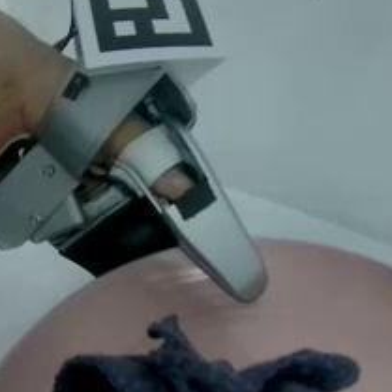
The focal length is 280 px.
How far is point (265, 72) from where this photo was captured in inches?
12.99

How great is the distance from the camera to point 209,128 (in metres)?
0.404

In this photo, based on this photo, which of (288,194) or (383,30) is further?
(288,194)

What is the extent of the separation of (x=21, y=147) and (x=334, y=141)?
0.304 metres

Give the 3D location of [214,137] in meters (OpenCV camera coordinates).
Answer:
(0.025, -0.081, 0.405)

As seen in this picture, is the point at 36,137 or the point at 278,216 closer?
the point at 36,137

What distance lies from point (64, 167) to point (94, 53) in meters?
0.050

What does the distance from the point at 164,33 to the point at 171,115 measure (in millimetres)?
39

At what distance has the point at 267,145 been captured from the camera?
366 millimetres

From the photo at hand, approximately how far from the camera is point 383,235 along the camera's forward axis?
31.2 centimetres

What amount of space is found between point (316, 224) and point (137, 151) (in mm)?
194

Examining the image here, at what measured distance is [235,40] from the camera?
0.334 metres

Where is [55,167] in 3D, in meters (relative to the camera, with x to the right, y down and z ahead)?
(-0.064, -0.015, 0.129)

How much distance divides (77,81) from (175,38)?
0.048m

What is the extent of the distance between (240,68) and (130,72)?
10.05 inches

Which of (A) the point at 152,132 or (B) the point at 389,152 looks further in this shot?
(B) the point at 389,152

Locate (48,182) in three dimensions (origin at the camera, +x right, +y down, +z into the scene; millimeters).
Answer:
(-69, -8, 130)

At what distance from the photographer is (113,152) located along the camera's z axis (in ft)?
0.452

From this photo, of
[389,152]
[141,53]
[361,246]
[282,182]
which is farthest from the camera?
[282,182]

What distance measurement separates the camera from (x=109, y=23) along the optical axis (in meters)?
0.125

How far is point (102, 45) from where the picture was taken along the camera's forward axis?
12.1 centimetres

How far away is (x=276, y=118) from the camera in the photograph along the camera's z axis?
34.5cm

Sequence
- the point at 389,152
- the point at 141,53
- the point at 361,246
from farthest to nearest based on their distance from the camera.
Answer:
the point at 389,152 → the point at 361,246 → the point at 141,53
